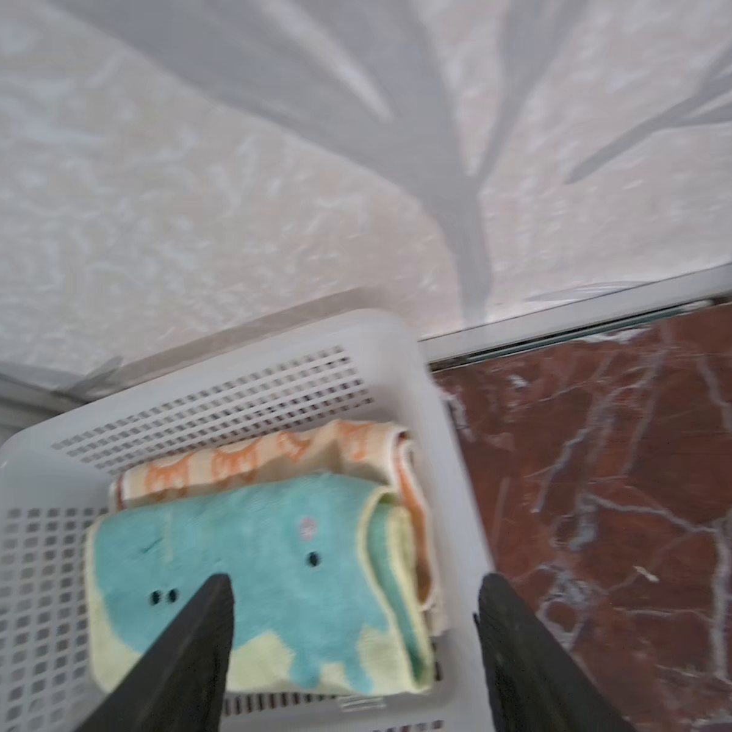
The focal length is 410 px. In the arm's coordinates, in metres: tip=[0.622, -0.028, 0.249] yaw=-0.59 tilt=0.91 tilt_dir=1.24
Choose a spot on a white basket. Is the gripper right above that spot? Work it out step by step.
White basket: at (344, 367)
Spot straight below the gripper: (438, 571)
Gap right in the image ≈ -0.056 m
Gap up in the image ≈ 0.124 m
Image right, in the arm's axes = (cos(yaw), sin(yaw)) = (cos(-0.59), sin(-0.59)) = (0.831, -0.556)
Image up, in the arm's axes = (-sin(yaw), cos(yaw)) = (0.556, 0.831)
Move = gap right × image right + gap up × image up = -0.056 × (0.831, -0.556) + 0.124 × (0.556, 0.831) = (0.022, 0.134) m
Goal = tip + move = (0.622, -0.028) + (0.022, 0.134) = (0.644, 0.106) m
Length of the move = √(0.022² + 0.134²) = 0.136 m
Lined up (within 0.02 m)? 0.136 ≥ 0.02, so no
